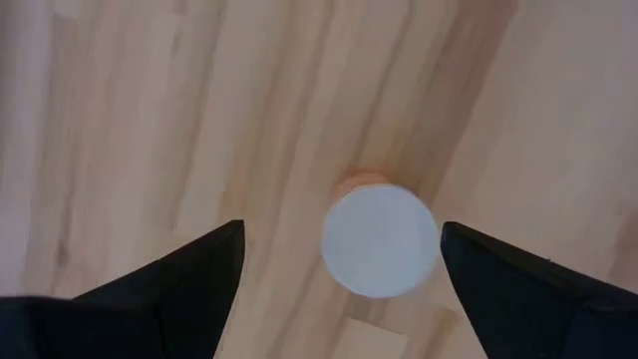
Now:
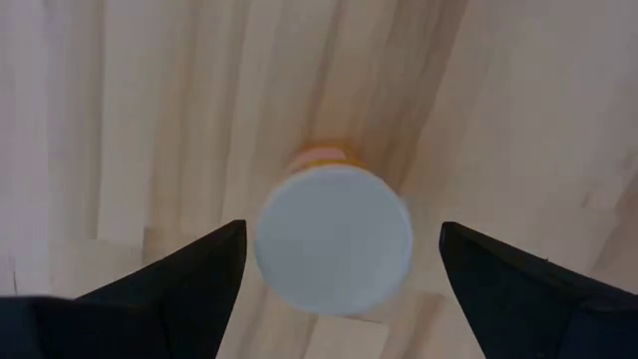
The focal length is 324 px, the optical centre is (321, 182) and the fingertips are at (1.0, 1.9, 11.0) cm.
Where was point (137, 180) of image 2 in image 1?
[212, 189]
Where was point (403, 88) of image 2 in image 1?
[435, 130]
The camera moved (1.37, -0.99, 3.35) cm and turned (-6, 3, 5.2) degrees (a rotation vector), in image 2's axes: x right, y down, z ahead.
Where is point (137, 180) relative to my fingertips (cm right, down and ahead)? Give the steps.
Match in image 1: (212, 189)
Lens distortion: small
Without the rotation = (212, 189) rotated by (6, -3, -5.2) degrees = (192, 166)
Shift in x = 192 - 137 = 55 px
Pixels from centre = 192 - 321 = -129 px
Depth = (focal length · move right - pixels from centre · move ahead) / shift = (324 · 1.37 - (-129) · 3.35) / 55 = (443.88 - (-432.15)) / 55 = 876.03 / 55 = 15.9 cm
Right of the camera = (x - centre x) · depth / focal length = (137 - 321) · 15.9 / 324 = -9.0 cm
Down from the camera = (y - centre y) · depth / focal length = (180 - 182) · 15.9 / 324 = -0.1 cm
From the fingertips = (right, down, depth) - fingertips = (-9.0, -0.1, 15.9) - (1.0, 1.9, 11.0) = (-10.0, -2.0, 4.9) cm
Between the fingers? no
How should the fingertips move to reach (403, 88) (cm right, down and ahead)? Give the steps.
Match in image 1: (435, 130)
Lens distortion: small
Without the rotation = (435, 130) rotated by (6, -3, -5.2) degrees = (412, 86)
Shift in x = 412 - 403 = 9 px, too small to triangulate
Depth ≈ 14.2 cm
Right of the camera = (x - centre x) · depth / focal length = (403 - 321) · 14.2 / 324 = 3.6 cm
Down from the camera = (y - centre y) · depth / focal length = (88 - 182) · 14.2 / 324 = -4.1 cm
From the fingertips = (right, down, depth) - fingertips = (3.6, -4.1, 14.2) - (1.0, 1.9, 11.0) = (2.6, -6.0, 3.2) cm
Between the fingers? no
